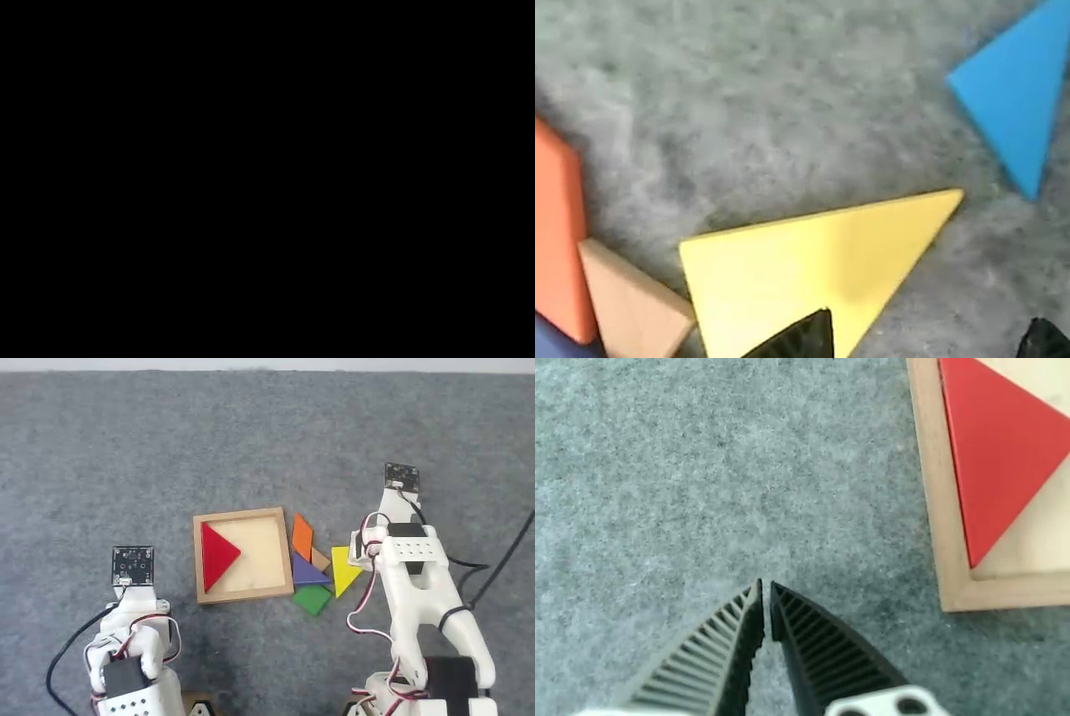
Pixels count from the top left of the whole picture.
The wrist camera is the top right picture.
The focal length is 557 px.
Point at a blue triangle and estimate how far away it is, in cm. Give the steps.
Pixel: (1024, 82)
Edges: (957, 64), (1060, 89)
Size in the image = √((1060 − 957)² + (89 − 64)²) = 106 px
Actual size ≈ 2.3 cm
Depth = focal length × actual size ÷ size in the image = 557 × 2.3 ÷ 106 = 12.1 cm
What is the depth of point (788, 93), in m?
0.135
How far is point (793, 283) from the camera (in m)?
0.140
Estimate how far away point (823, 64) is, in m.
0.133
